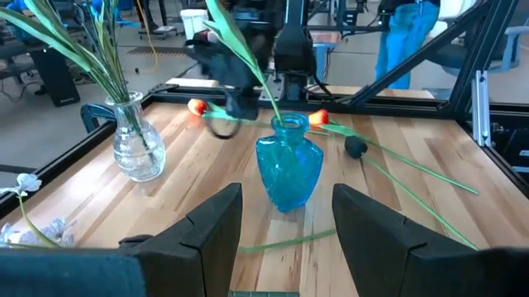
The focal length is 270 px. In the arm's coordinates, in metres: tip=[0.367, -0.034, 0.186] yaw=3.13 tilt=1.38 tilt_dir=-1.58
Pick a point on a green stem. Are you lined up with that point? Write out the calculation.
Green stem: pixel (366, 157)
Going straight down, the gripper lands: below the picture
Error right in the picture ≈ 0.165 m
Error up in the picture ≈ 0.320 m
Picture right, in the arm's axes = (cos(yaw), sin(yaw)) = (cos(3.13), sin(3.13)) = (-1.000, 0.012)
Picture up, in the arm's axes = (-sin(yaw), cos(yaw)) = (-0.012, -1.000)
Move = error right × picture right + error up × picture up = 0.165 × (-1.000, 0.012) + 0.320 × (-0.012, -1.000) = (-0.169, -0.318) m
Goal = tip + move = (0.367, -0.034) + (-0.169, -0.318) = (0.198, -0.352) m
Distance to move = √((-0.169)² + (-0.318)²) = 0.360 m
Lined up (within 0.02 m)? 0.360 ≥ 0.02, so no
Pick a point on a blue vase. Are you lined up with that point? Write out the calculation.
Blue vase: pixel (289, 155)
Going straight down, the gripper lands: below the picture
Error right in the picture ≈ 0.016 m
Error up in the picture ≈ 0.191 m
Picture right, in the arm's axes = (cos(yaw), sin(yaw)) = (cos(3.13), sin(3.13)) = (-1.000, 0.012)
Picture up, in the arm's axes = (-sin(yaw), cos(yaw)) = (-0.012, -1.000)
Move = error right × picture right + error up × picture up = 0.016 × (-1.000, 0.012) + 0.191 × (-0.012, -1.000) = (-0.018, -0.191) m
Goal = tip + move = (0.367, -0.034) + (-0.018, -0.191) = (0.349, -0.225) m
Distance to move = √((-0.018)² + (-0.191)²) = 0.192 m
Lined up (within 0.02 m)? 0.192 ≥ 0.02, so no
